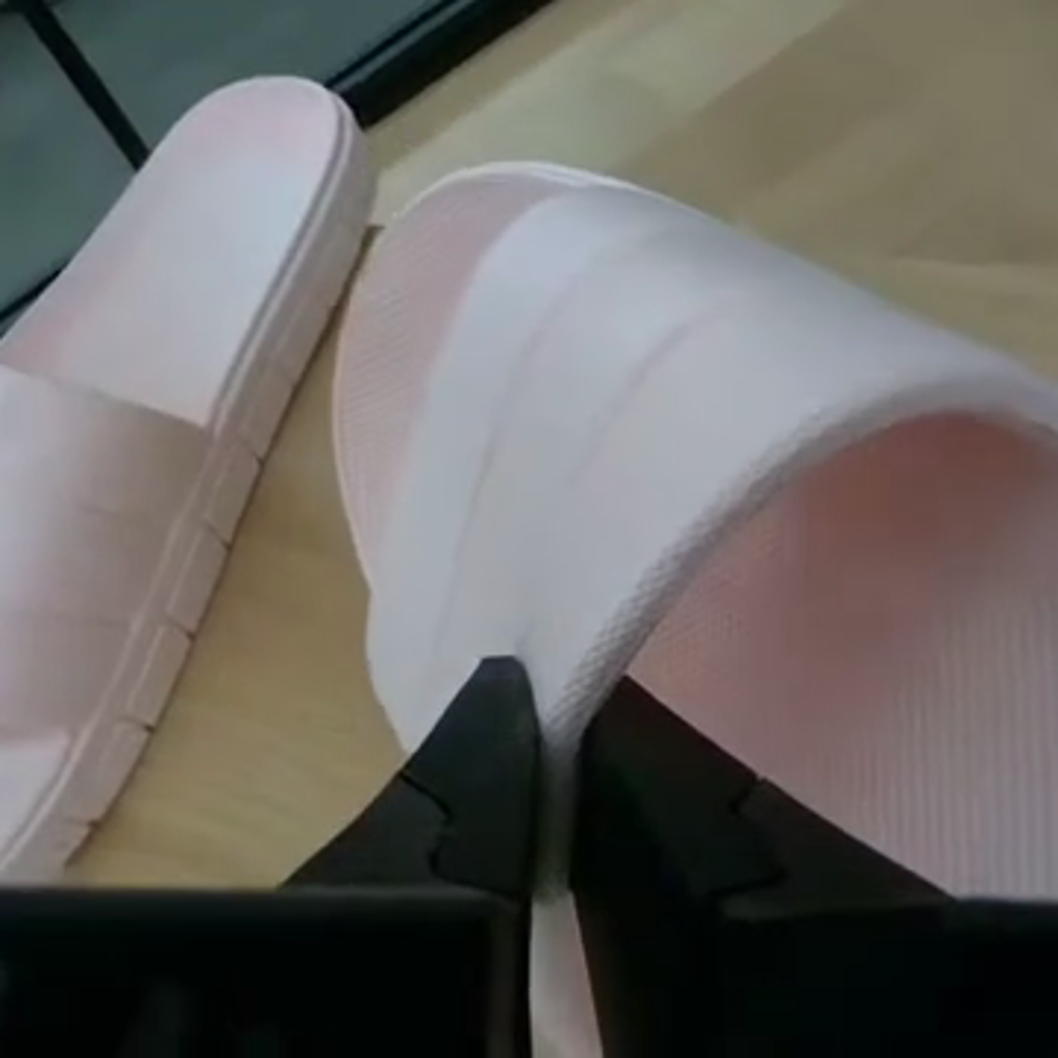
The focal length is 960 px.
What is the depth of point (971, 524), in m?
0.127
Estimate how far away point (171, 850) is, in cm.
21.9
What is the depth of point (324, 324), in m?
0.280
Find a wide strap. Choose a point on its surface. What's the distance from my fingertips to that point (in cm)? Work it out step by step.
Where the fingertips would meet: at (517, 705), depth ≈ 11.0 cm
Wide strap: at (83, 445), depth ≈ 21.5 cm
Forward = object depth - fingertip depth = 21.5 - 11.0 = 10.5 cm
Right of the fingertips ≈ -8.8 cm
Down from the fingertips ≈ -4.0 cm
Straight-line distance = sqrt(forward^2 + right^2 + down^2) = sqrt(10.5^2 + (-8.8)^2 + (-4.0)^2) = 14.3 cm
